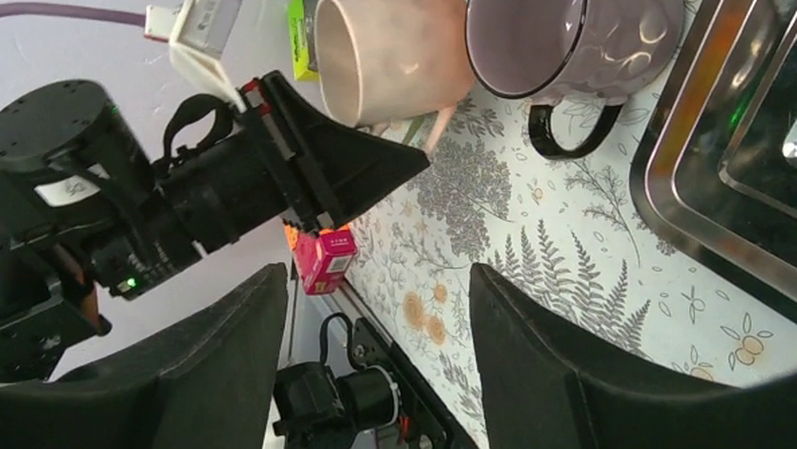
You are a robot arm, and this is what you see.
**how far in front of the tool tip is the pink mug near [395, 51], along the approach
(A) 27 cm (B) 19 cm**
(B) 19 cm

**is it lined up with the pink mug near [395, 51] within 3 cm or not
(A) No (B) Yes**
(A) No

